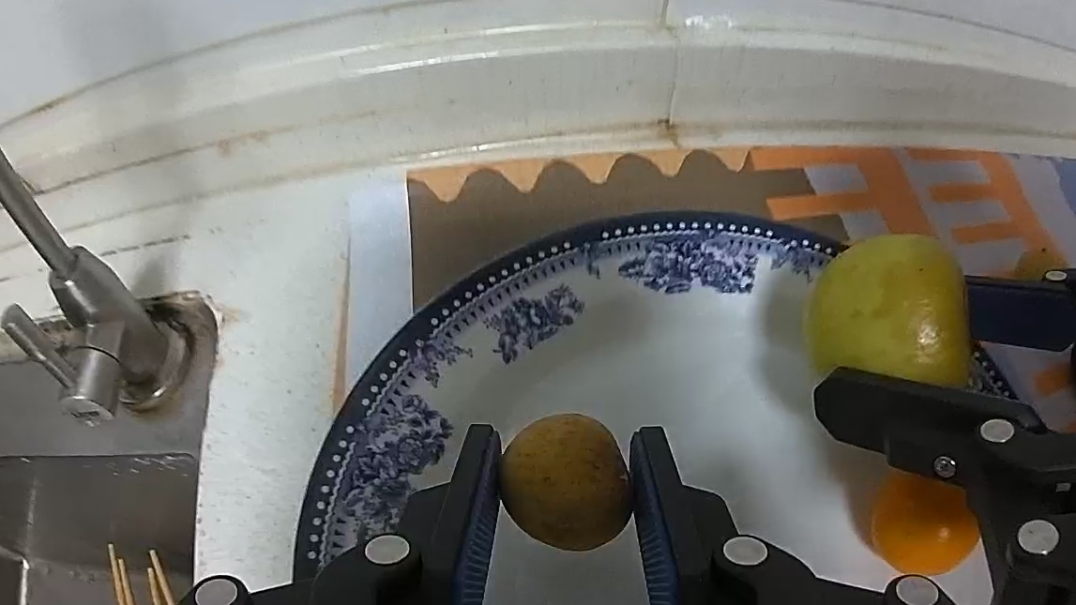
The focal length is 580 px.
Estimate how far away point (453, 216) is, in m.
0.20
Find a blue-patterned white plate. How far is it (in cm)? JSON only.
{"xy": [667, 322], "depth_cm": 17.2}
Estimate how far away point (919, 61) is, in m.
0.23
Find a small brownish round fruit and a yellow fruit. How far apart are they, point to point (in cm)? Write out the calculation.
Small brownish round fruit: pixel (563, 478), depth ≈ 10.2 cm
Yellow fruit: pixel (886, 309), depth ≈ 12.3 cm
Difference in the image plane ≈ 8.3 cm
Depth difference = 12.3 - 10.2 = 2.1 cm
Distance = sqrt(difference in the image plane^2 + depth difference^2) = sqrt(8.3^2 + 2.1^2) = 8.6 cm
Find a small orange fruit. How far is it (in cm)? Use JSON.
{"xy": [923, 529], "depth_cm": 11.2}
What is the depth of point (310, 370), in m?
0.17
